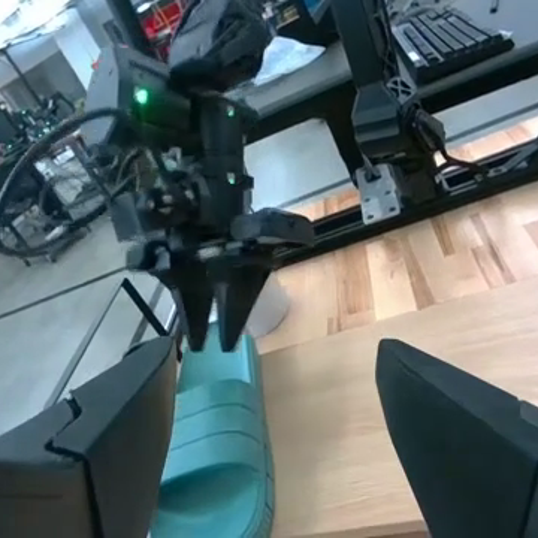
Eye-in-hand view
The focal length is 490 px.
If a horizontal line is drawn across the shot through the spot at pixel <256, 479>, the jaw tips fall above it.
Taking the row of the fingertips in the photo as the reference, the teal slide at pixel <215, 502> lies below it.
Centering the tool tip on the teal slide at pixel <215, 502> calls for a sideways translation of 2 cm left.
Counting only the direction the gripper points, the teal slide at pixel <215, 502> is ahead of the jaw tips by 16 cm.
